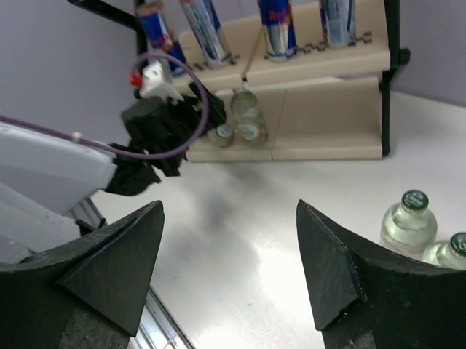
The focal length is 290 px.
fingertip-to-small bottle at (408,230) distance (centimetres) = 29.8
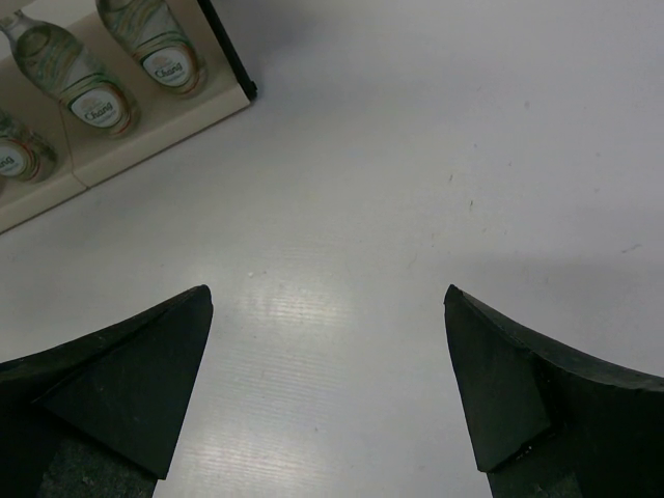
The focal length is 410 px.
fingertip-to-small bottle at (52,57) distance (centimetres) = 41.5
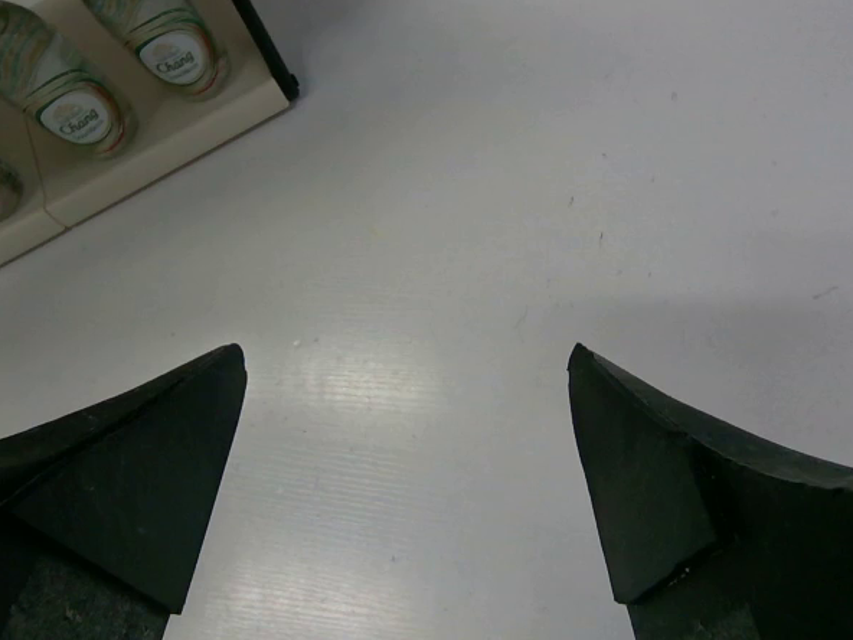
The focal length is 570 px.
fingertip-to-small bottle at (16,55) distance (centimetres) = 41.2
